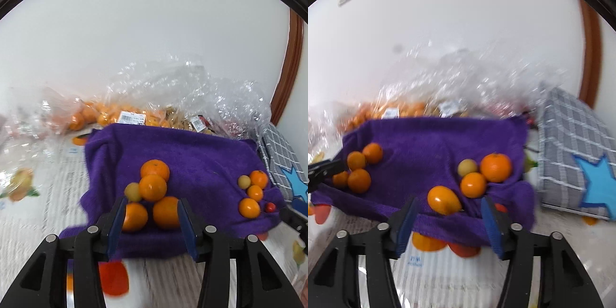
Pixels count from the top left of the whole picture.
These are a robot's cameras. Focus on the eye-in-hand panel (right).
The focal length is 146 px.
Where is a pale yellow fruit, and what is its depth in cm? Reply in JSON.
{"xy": [467, 167], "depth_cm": 19.8}
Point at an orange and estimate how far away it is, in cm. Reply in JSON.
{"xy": [444, 200], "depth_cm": 16.0}
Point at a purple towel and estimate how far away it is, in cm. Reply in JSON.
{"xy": [435, 142], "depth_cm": 27.4}
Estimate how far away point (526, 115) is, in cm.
27.5
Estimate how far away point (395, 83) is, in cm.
35.5
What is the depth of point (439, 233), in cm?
13.8
